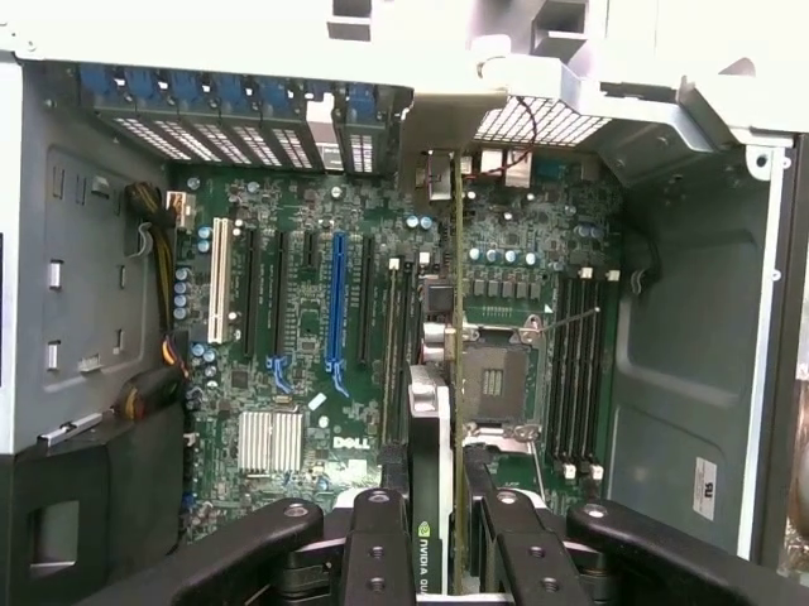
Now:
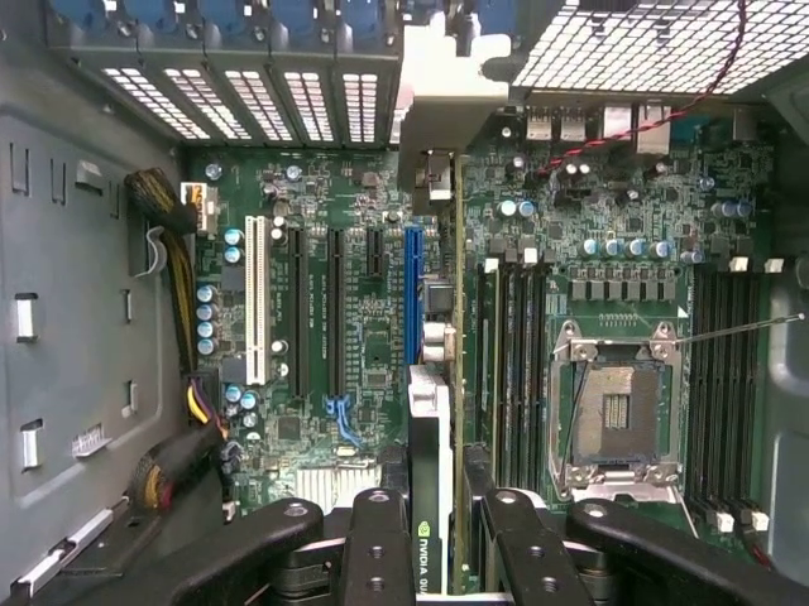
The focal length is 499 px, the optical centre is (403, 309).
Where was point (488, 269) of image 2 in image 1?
[391, 266]
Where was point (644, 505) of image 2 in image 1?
[509, 455]
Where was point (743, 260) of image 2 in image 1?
[589, 270]
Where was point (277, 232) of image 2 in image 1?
[237, 231]
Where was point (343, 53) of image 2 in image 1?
[267, 117]
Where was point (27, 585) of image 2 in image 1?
[46, 439]
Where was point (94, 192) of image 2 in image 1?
[103, 197]
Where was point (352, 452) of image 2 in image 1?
[286, 401]
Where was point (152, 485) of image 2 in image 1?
[130, 401]
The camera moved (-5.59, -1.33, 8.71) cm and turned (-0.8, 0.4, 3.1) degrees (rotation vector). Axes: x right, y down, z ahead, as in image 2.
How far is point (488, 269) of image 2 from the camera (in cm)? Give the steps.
Match in image 1: (391, 266)
Lens distortion: small
Corrected for the turn = (391, 266) rotated by (0.8, -0.4, -3.1) degrees = (385, 260)
Shift in x = 385 - 488 = -103 px
Pixels from centre = 385 - 403 = -18 px
Depth = (focal length · move right - pixels from centre · move ahead) / shift = (499 · (-5.59) - (-18) · 8.71) / (-103) = (-2789.41 - (-156.78)) / (-103) = -2632.63 / (-103) = 25.6 cm
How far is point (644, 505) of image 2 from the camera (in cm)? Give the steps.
Match in image 1: (509, 455)
Lens distortion: small
Corrected for the turn = (509, 455) rotated by (0.8, -0.4, -3.1) degrees = (512, 441)
Shift in x = 512 - 644 = -132 px
Pixels from centre = 512 - 403 = 109 px
Depth = (focal length · move right - pixels from centre · move ahead) / shift = (499 · (-5.59) - 109 · 8.71) / (-132) = (-2789.41 - 949.39) / (-132) = -3738.8 / (-132) = 28.3 cm
